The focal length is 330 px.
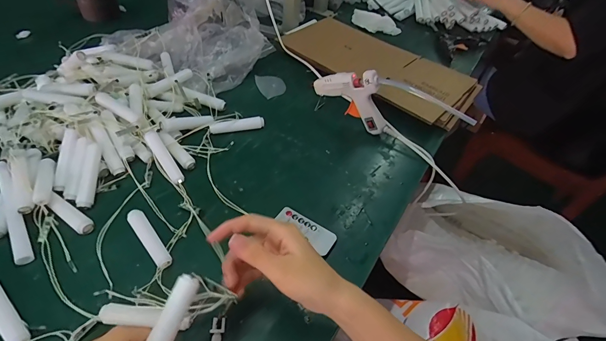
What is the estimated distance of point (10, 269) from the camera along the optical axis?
1.225 feet

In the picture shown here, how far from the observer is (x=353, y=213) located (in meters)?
0.48

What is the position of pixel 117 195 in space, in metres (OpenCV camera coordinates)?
(-0.254, 0.034, 0.458)

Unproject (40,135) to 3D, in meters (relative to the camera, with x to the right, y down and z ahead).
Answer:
(-0.392, -0.052, 0.500)

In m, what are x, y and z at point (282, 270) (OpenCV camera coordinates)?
(-0.017, 0.087, 0.291)

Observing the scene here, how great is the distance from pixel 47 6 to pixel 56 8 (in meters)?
0.02

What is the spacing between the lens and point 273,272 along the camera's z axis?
0.955ft

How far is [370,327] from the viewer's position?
0.30 metres

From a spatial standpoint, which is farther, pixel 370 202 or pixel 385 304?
pixel 385 304

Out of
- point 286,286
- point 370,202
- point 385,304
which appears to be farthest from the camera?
point 385,304

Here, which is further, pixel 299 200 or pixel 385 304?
pixel 385 304

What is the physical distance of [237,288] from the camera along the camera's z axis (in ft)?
1.02

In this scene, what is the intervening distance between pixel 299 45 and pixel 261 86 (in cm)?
21.1

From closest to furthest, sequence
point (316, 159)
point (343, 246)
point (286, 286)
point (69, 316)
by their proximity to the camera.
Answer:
point (286, 286)
point (69, 316)
point (343, 246)
point (316, 159)

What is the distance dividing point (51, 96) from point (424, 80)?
67.5 centimetres

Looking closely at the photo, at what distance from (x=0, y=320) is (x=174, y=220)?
0.19 m

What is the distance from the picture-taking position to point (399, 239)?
649 millimetres

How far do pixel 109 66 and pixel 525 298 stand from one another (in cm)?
92.1

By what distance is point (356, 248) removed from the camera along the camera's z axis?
1.438 ft

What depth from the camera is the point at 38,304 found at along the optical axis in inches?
13.91

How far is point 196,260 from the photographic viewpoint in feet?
1.34

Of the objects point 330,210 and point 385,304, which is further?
point 385,304

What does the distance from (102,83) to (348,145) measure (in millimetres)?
434
